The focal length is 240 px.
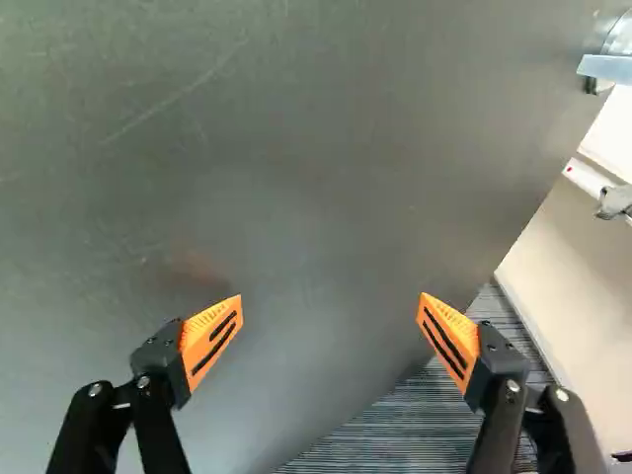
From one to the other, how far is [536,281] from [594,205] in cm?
36.8

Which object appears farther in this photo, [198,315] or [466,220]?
[466,220]

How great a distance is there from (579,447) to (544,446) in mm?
23

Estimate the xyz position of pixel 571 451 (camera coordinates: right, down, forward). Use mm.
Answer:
(86, 71, 76)

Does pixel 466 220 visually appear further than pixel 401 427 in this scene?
No

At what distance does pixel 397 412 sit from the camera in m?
0.845

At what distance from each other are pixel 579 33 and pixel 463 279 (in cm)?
38.8

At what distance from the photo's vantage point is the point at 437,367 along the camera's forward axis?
94.5 cm

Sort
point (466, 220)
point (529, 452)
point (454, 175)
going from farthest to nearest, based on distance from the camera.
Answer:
point (529, 452)
point (466, 220)
point (454, 175)

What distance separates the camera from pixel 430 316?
0.166 meters

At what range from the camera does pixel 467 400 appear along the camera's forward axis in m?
0.119

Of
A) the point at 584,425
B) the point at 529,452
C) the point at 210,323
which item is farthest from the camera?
the point at 529,452

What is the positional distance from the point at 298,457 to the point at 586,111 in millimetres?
1076

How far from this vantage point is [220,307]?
0.161 metres

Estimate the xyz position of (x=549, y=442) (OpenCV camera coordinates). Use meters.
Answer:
(0.094, 0.082, 0.093)

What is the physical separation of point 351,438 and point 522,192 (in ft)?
2.908

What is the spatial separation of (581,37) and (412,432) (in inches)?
40.52

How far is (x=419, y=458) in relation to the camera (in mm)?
752

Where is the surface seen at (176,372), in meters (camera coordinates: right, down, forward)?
(-0.072, 0.061, 0.113)

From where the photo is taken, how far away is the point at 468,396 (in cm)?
11.8

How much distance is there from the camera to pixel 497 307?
1.131 meters

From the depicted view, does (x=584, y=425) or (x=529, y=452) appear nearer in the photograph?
(x=584, y=425)

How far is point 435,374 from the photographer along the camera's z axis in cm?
92.9
